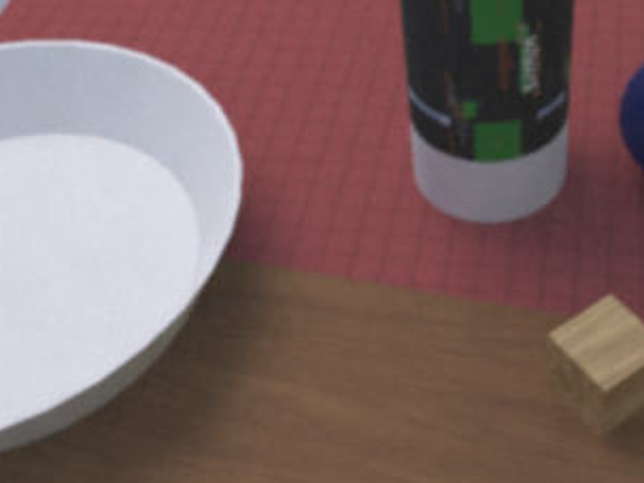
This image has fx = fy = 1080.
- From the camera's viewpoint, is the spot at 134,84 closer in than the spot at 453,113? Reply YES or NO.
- NO
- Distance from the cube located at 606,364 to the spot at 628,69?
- 22.4 centimeters
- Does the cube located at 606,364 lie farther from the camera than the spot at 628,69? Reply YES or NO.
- NO
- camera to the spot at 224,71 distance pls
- 61.3 centimeters
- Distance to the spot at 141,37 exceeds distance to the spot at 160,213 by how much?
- 10.9 centimeters
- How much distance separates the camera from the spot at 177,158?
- 54.7 centimeters
